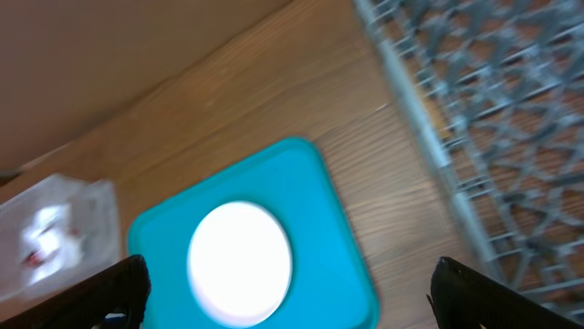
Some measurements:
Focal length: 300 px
1. Give the depth of the spot at <28, 112> relative to the camera. Report lengths in centimetres.
58.9 centimetres.
2. The spot at <225, 248> is further than the spot at <521, 189> by how much? Report lengths in centimetres.
15.1 centimetres.
3. Which is nearer in depth, the spot at <42, 153> or the spot at <418, 293>?
The spot at <418, 293>.
